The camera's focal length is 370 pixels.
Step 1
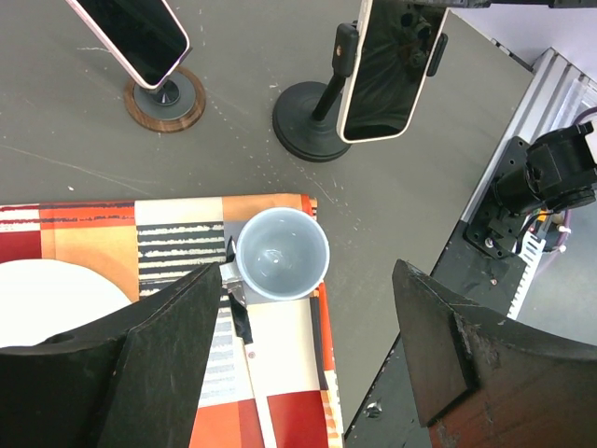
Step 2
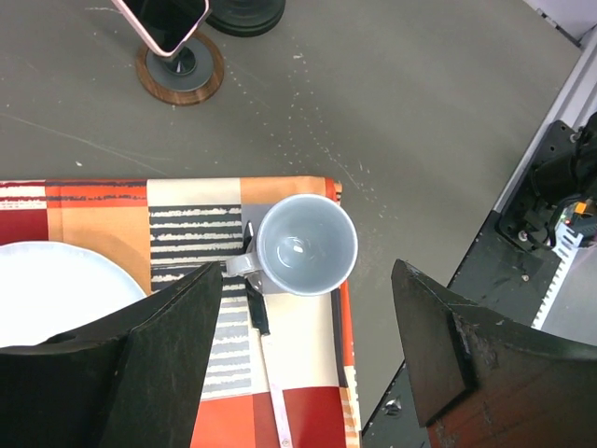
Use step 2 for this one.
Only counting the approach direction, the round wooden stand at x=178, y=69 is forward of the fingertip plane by 300 mm.
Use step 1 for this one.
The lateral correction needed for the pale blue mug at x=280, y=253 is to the left.
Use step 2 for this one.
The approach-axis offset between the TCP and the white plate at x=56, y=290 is 80 mm.
